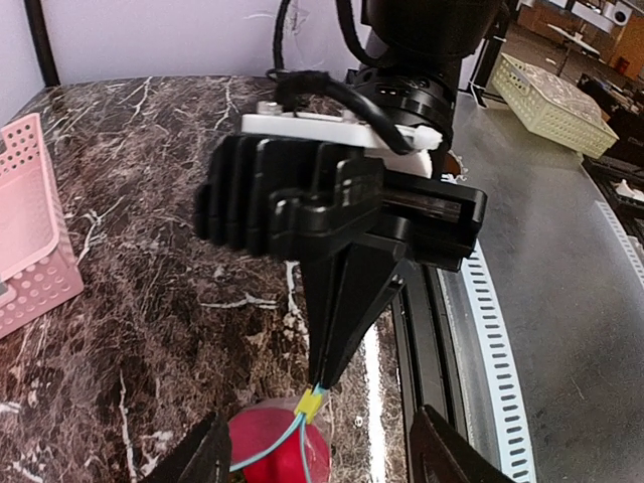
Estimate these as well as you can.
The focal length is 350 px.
(1) Estimate the camera's range to the pink basket seen at (38,271).
A) 9.1 inches
B) 15.1 inches
Solution: A
(2) For alignment with the pink basket seen at (38,271), what lateral step should the arm take?
A) right: 9.5 inches
B) left: 9.5 inches
Solution: B
